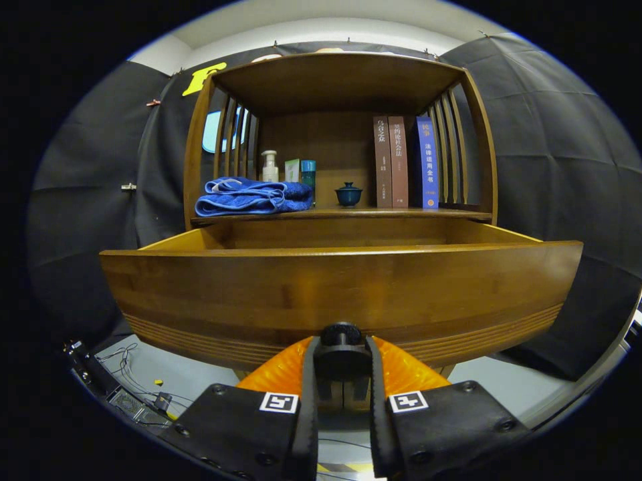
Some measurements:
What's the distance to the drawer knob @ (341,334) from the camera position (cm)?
About 12.2 cm.
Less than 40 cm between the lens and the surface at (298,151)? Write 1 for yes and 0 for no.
0
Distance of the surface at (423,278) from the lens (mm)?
Roughly 126 mm.
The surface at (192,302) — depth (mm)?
144 mm or so.
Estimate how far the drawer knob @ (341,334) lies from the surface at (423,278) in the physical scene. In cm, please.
My estimate is 6.6 cm.
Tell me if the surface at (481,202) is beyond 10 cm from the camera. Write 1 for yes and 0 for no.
1
